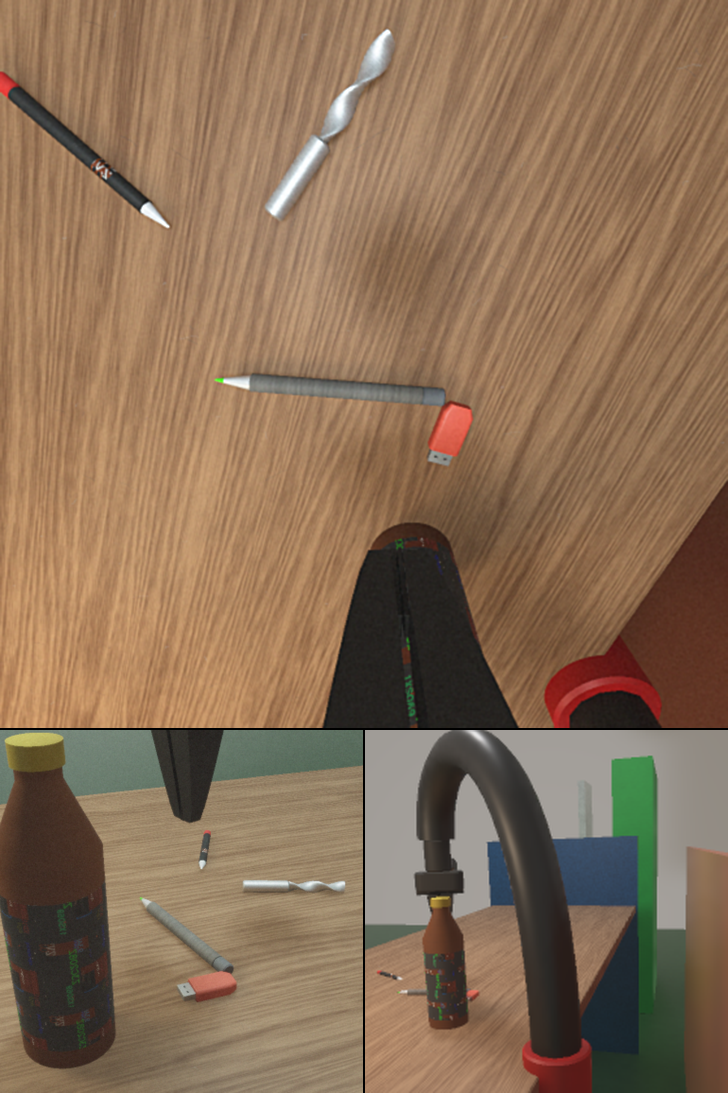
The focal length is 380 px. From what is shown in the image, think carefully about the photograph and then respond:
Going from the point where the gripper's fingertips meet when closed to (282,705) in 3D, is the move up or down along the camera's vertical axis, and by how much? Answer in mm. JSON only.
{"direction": "down", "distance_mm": 236}

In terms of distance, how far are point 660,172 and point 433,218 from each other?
0.416 ft

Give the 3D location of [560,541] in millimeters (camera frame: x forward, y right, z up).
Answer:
(288, 149, -134)

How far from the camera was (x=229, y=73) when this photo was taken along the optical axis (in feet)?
0.64

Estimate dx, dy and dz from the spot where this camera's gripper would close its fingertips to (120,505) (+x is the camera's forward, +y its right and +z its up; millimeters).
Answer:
(140, -187, -33)

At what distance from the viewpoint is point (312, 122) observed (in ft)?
0.67

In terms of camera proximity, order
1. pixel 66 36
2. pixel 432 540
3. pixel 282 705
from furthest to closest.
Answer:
pixel 282 705
pixel 432 540
pixel 66 36

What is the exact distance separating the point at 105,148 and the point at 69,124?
0.067ft

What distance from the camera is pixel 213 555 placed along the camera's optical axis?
11.40 inches

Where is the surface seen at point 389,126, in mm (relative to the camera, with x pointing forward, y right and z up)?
(204, 14, 127)

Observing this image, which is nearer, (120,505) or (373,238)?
(373,238)

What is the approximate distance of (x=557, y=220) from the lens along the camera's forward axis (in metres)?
0.22

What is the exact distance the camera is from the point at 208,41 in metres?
0.19

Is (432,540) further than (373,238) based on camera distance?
Yes

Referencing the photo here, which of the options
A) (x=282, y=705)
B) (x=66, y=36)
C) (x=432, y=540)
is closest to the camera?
(x=66, y=36)

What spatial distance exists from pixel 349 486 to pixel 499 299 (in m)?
0.16

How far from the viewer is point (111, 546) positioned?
28.7 cm

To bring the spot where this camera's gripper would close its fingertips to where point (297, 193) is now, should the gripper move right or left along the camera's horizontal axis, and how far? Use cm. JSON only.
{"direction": "left", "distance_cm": 4.7}

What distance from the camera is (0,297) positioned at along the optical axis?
0.23 metres

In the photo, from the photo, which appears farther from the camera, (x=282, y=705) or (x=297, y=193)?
(x=282, y=705)

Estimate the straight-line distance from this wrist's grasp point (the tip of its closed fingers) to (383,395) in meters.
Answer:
0.11

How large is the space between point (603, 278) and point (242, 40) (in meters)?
0.24

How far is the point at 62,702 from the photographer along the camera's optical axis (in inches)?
13.29

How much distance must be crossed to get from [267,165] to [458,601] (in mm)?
274

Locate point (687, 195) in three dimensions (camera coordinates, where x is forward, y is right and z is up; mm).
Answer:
(215, 182, 95)

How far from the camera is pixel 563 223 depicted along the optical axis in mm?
220

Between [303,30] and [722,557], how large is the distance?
2.171 ft
